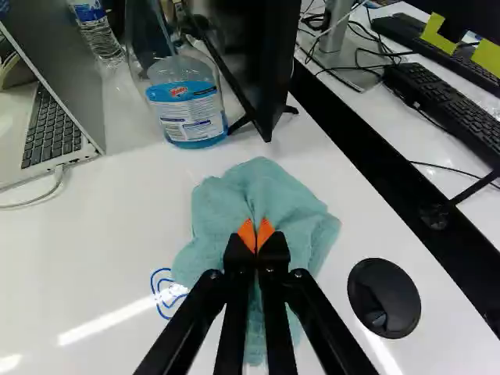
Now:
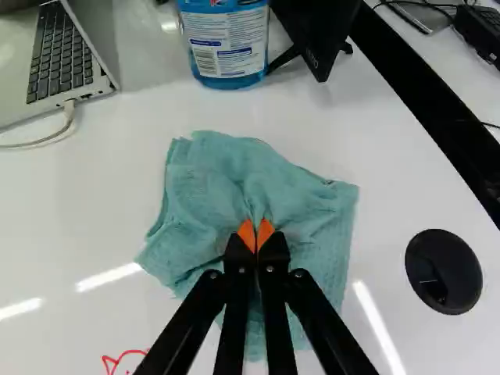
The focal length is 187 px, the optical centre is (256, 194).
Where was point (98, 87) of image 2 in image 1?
[85, 152]
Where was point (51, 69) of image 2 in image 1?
[44, 138]
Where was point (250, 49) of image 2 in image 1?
[209, 121]
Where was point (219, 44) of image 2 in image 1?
[184, 120]
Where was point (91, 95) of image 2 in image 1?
[78, 160]
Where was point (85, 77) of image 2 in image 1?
[74, 145]
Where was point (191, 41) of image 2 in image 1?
[161, 118]
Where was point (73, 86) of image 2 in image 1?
[63, 152]
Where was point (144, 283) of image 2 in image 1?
[114, 328]
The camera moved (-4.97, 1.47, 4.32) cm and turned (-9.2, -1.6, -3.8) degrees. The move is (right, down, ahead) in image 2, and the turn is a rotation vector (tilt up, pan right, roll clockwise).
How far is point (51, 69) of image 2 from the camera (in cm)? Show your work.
Same point in image 1: (44, 138)
Lens distortion: too large to triangulate
Estimated depth ≈ 27.5 cm
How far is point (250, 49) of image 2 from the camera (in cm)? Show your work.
Same point in image 1: (209, 121)
Lens distortion: small
Corrected for the turn = (209, 121) rotated by (9.2, 1.6, 3.8) degrees = (217, 81)
Parallax in x = 217 - 250 = -33 px
Pixels from centre = 217 - 256 = -39 px
Depth = (focal length · move right - pixels from centre · move ahead) / parallax = (187 · (-4.97) - (-39) · 4.32) / (-33) = (-929.39 - (-168.48)) / (-33) = -760.91 / (-33) = 23.1 cm
